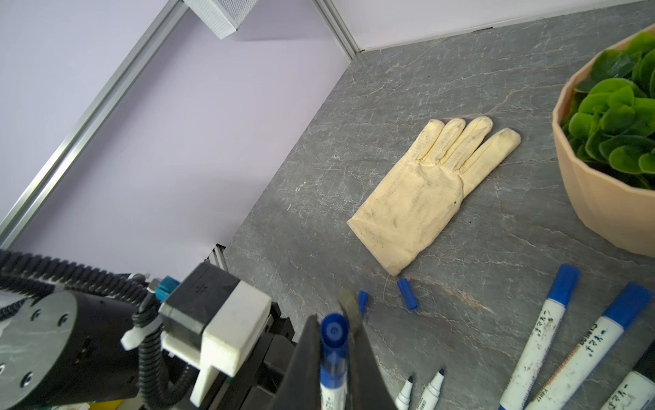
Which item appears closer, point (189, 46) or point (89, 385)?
point (89, 385)

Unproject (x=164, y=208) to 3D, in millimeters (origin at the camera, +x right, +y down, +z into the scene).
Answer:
(-444, 27, 609)

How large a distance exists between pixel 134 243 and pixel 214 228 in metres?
0.186

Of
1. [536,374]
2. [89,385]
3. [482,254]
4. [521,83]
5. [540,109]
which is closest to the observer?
[89,385]

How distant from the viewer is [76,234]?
537 millimetres

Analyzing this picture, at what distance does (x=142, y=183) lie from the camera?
22.43 inches

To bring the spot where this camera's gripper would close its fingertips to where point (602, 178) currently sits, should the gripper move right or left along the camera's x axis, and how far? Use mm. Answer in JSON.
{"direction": "right", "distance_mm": 165}

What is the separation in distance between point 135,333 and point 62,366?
45 mm

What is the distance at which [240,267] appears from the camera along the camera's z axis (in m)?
0.579

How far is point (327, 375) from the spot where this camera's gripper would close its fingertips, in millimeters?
18

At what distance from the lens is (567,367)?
0.185m

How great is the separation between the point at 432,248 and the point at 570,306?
0.429ft

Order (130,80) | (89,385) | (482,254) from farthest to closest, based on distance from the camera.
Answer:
(130,80) → (482,254) → (89,385)

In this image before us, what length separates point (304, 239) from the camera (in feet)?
1.557

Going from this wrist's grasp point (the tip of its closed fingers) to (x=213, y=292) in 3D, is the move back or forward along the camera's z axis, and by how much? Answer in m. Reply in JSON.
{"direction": "forward", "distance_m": 0.023}

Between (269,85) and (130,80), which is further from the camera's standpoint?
(269,85)

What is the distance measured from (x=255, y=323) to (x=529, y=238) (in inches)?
11.16

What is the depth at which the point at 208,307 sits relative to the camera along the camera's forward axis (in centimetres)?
11.1

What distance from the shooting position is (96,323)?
0.453 ft

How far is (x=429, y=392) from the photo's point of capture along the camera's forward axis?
0.232 meters

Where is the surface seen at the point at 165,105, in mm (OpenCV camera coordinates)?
(-394, -205, 544)

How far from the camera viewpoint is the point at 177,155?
1.923 ft

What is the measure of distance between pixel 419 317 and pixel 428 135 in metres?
0.256

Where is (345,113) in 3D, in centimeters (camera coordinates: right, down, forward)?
(3.5, -20.5, 60.0)

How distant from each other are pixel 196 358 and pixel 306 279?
0.313 metres

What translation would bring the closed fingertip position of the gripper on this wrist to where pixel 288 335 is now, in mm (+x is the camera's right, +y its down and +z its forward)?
(-39, 69, 119)

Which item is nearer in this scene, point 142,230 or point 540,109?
point 540,109
